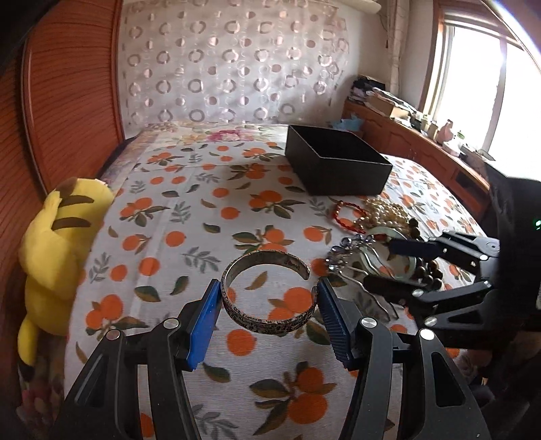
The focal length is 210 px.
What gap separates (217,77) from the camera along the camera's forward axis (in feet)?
5.02

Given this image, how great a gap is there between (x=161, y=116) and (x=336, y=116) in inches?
73.40

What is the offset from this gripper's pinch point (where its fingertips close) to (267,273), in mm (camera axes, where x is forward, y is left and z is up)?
(48, 2, -3)

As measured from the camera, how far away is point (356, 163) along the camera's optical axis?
0.786ft

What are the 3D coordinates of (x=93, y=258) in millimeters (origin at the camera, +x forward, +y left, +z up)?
(159, 185, -29)

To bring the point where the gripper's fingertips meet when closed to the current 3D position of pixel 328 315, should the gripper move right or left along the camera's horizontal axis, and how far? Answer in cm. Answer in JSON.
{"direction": "right", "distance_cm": 2.8}

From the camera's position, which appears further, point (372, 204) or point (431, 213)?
point (431, 213)

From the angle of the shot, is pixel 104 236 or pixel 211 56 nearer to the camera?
pixel 104 236

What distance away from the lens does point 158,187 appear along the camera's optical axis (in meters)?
0.25

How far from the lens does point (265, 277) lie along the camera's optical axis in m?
0.18

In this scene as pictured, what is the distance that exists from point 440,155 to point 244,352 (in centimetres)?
157.6

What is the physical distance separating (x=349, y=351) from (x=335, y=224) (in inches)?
7.27

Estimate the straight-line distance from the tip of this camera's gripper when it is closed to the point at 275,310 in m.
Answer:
0.04

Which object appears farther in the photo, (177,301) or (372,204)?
(372,204)

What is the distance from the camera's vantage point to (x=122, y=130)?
36.93 inches

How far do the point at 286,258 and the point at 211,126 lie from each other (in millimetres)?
1350

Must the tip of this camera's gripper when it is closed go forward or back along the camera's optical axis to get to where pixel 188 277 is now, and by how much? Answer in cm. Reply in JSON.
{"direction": "forward", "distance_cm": 3.5}

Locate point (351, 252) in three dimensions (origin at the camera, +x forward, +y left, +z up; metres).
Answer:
(0.202, -0.083, -0.023)

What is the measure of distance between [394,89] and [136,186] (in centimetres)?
236.6

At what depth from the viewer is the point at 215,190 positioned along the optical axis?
25.6 centimetres

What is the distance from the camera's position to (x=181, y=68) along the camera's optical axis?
53.86 inches

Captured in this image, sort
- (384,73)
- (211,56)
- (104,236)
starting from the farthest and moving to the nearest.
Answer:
(384,73), (211,56), (104,236)

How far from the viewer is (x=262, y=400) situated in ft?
0.34

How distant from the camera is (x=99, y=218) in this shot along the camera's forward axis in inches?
13.83

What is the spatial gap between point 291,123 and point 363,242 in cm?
213.6

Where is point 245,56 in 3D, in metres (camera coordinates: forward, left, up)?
(1.431, 0.230, 1.624)

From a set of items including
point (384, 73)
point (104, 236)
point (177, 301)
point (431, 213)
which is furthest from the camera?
point (384, 73)
